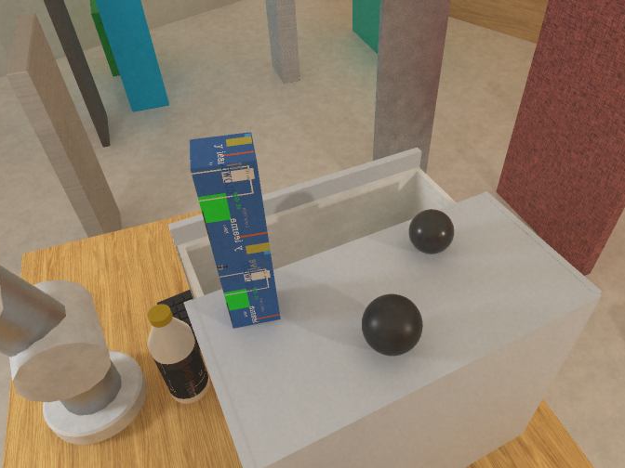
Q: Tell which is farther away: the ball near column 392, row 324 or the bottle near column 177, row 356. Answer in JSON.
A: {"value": "bottle"}
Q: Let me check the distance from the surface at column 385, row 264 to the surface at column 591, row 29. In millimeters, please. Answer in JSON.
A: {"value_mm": 1568}
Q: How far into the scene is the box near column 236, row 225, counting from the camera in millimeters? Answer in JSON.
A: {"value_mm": 402}
